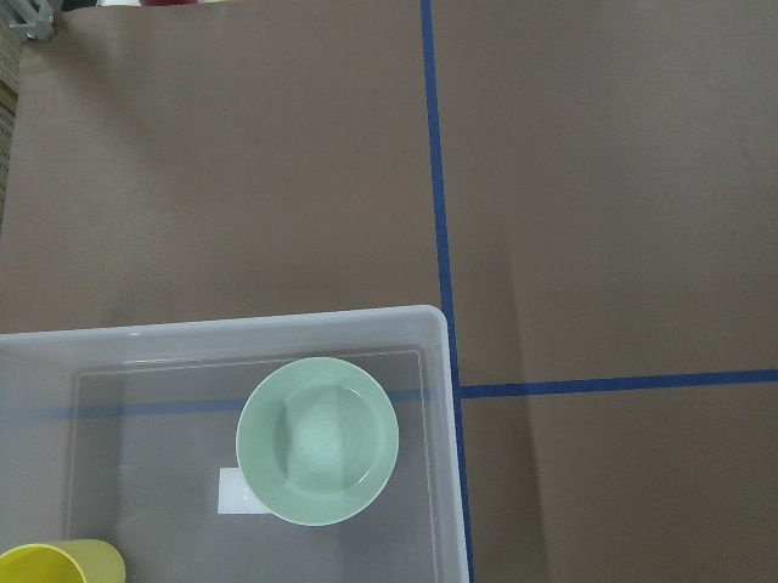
<question>Would the robot find the pale green bowl at 317,440 too wide for its fingers, which open to 22 centimetres? (Y/N)</question>
<answer>N</answer>
<question>In the photo, is the yellow cup right or left of the white label?</question>
<answer>left</answer>
<question>In camera terms, the target is the pale green bowl at 317,440: what left/right, up/down and forward/back move should the white label at 244,491 make to get there? (in cm) Roughly is fine.</question>
<answer>right 6 centimetres, up 4 centimetres and forward 1 centimetre</answer>
<question>If someone slid the pale green bowl at 317,440 over to the yellow cup, would it travel up or down in the frame?</question>
<answer>down</answer>
